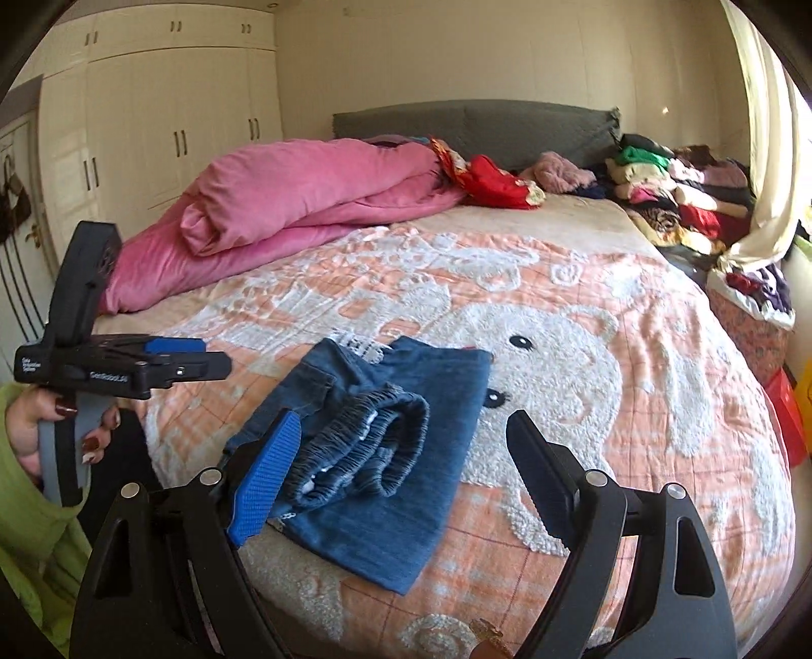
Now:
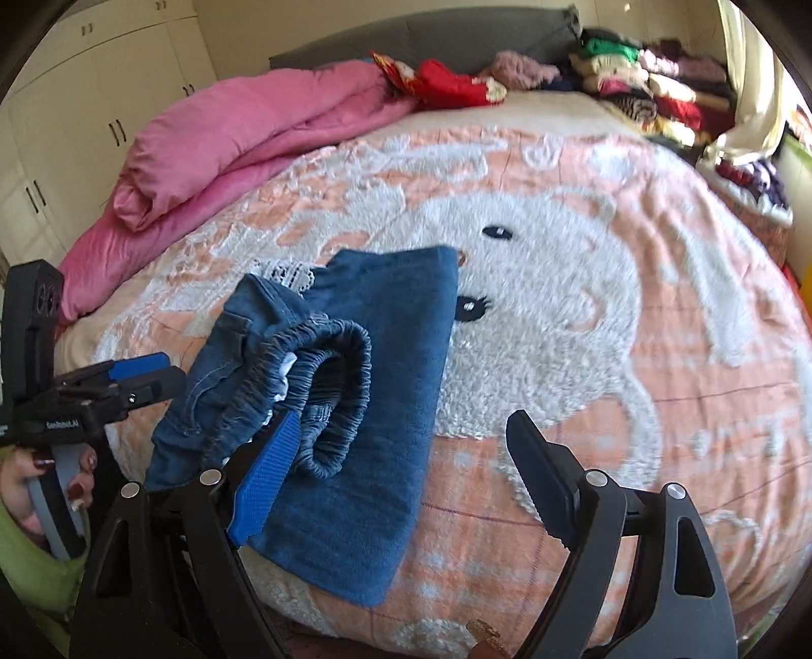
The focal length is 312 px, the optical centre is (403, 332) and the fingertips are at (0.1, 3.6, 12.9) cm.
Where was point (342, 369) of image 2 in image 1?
[402, 426]
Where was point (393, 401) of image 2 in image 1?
[435, 453]
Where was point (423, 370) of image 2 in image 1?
[458, 436]
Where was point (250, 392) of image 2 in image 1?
[340, 429]
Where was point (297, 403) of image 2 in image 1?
[371, 443]
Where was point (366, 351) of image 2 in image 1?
[425, 416]
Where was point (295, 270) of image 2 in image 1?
[367, 346]
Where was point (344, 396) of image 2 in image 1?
[400, 445]
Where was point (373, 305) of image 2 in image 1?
[425, 385]
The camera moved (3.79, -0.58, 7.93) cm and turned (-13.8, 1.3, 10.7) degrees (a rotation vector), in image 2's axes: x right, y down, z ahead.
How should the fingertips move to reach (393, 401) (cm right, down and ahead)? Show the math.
Same point in image 1: (435, 453)
Lens distortion: too large to triangulate
Depth by eye ≈ 17.1 cm
Right of the camera = (x - centre x) × depth / focal length = (393 - 403) × 17.1 / 312 = -0.5 cm
Down from the camera = (y - centre y) × depth / focal length = (401 - 332) × 17.1 / 312 = 3.8 cm
From the fingertips = (right, down, depth) - fingertips = (-0.5, 3.8, 17.1) - (0.1, 3.6, 12.9) = (-0.6, 0.2, 4.2) cm
Between the fingers? no
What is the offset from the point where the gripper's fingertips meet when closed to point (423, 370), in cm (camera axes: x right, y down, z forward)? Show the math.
Same point in image 1: (458, 436)
Lens distortion: too large to triangulate
Depth by eye ≈ 17.6 cm
Right of the camera = (x - centre x) × depth / focal length = (423 - 403) × 17.6 / 312 = 1.1 cm
Down from the camera = (y - centre y) × depth / focal length = (370 - 332) × 17.6 / 312 = 2.1 cm
From the fingertips = (right, down, depth) - fingertips = (1.1, 2.1, 17.6) - (0.1, 3.6, 12.9) = (1.0, -1.5, 4.7) cm
Between the fingers? no
